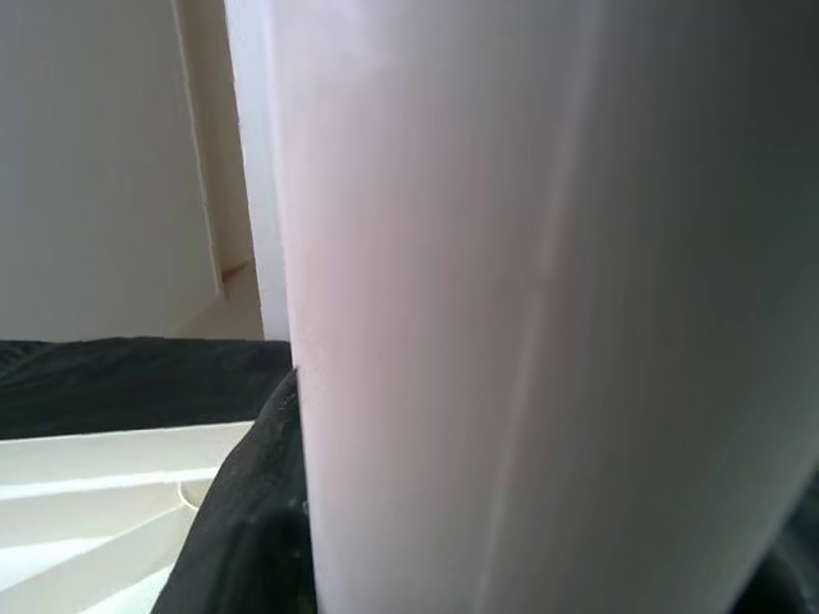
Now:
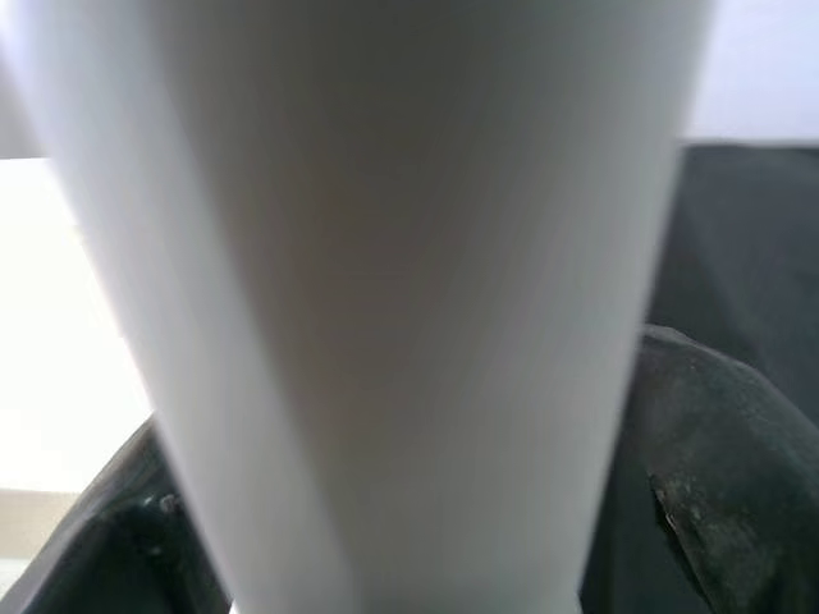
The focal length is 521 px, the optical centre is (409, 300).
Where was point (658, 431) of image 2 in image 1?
out of view
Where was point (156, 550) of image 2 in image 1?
on the gripper
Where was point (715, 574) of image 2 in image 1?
out of view
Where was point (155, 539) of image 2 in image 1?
on the gripper
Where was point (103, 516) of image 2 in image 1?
on the gripper
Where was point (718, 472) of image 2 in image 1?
out of view
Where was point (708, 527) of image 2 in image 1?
out of view
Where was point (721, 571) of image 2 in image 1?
out of view
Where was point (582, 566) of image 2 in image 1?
out of view
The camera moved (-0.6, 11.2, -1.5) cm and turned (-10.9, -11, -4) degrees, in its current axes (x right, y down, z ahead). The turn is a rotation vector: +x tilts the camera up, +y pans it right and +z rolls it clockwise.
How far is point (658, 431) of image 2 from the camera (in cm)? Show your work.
Same point in image 1: out of view, so can't triangulate
Estimated depth ≈ 6.6 cm
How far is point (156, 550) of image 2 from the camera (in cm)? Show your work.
Same point in image 1: it moves with the camera, so can't triangulate
Estimated depth ≈ 6.2 cm
